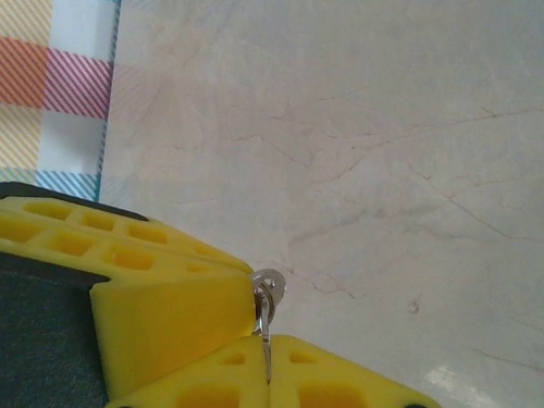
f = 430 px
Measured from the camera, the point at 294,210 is 10.9 inches away.
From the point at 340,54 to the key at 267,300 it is 7.4 inches.
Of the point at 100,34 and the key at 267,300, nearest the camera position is the key at 267,300.
